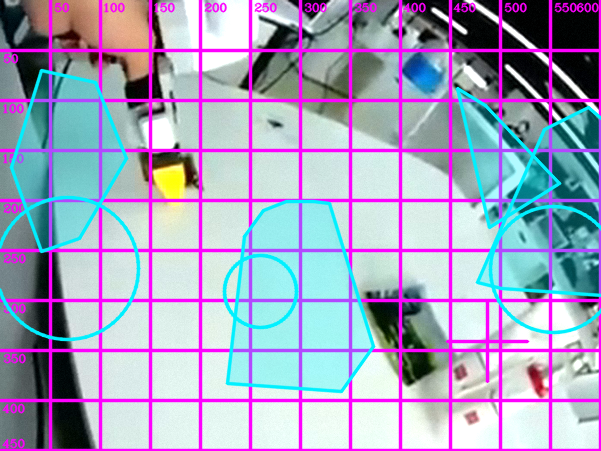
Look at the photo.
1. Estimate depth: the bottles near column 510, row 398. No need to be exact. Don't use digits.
Two hundred eighty-nine millimetres.
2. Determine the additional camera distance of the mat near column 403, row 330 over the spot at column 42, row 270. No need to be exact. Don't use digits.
One hundred eighty-two millimetres.
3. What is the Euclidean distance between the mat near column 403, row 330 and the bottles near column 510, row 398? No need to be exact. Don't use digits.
One hundred fifty millimetres.
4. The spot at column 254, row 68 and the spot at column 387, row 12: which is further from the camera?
The spot at column 387, row 12.
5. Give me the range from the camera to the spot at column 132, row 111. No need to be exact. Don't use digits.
Two hundred fifty-eight millimetres.
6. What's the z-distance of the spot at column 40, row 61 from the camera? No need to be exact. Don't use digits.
One thousand three hundred seven millimetres.
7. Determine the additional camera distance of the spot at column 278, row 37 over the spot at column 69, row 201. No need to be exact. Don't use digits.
Six hundred fourteen millimetres.
